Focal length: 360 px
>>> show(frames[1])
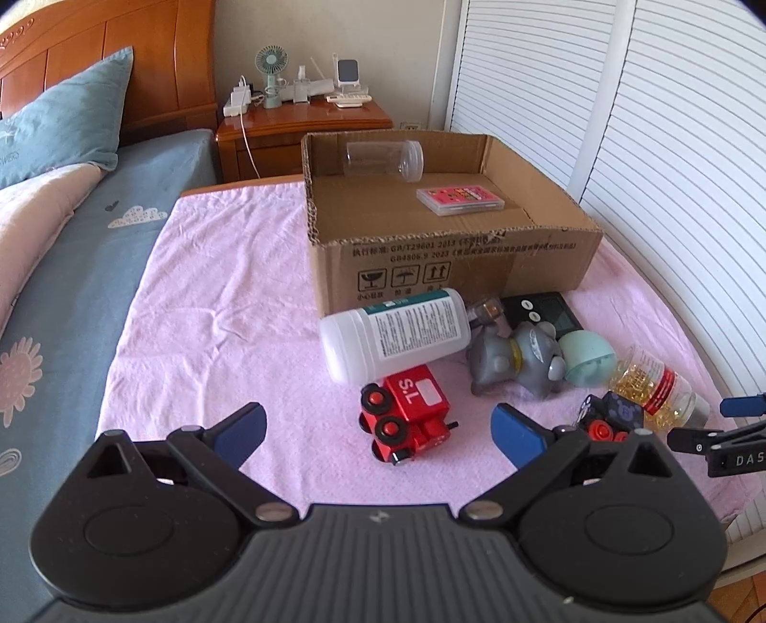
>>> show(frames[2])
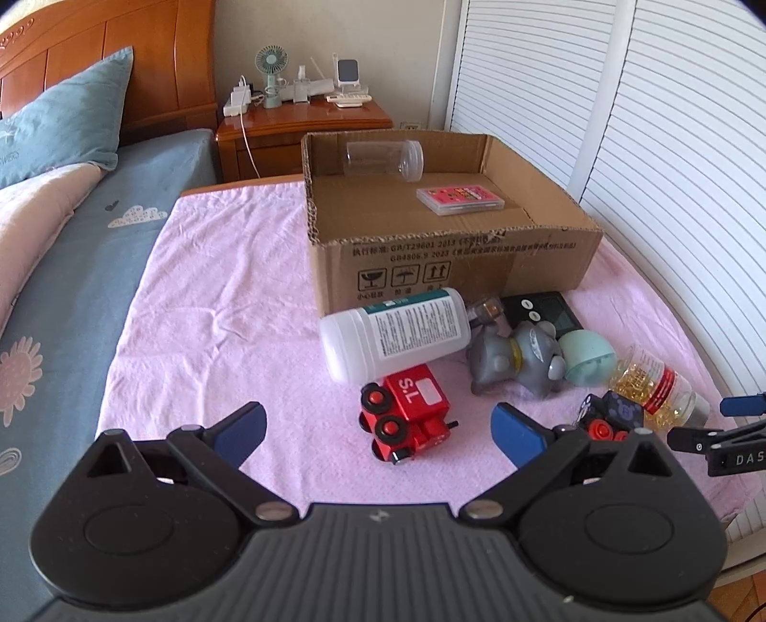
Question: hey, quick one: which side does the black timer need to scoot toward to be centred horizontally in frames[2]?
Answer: Left

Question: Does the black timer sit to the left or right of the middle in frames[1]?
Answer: Right

